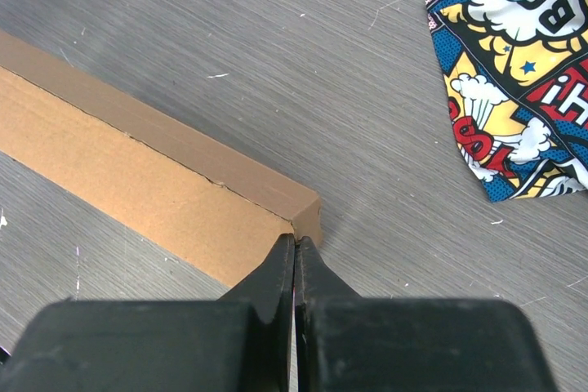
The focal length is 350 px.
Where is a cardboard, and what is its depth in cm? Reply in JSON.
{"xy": [204, 200], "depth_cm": 18.4}
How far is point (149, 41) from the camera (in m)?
0.424
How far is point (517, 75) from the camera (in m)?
0.370
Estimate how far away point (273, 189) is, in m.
0.171
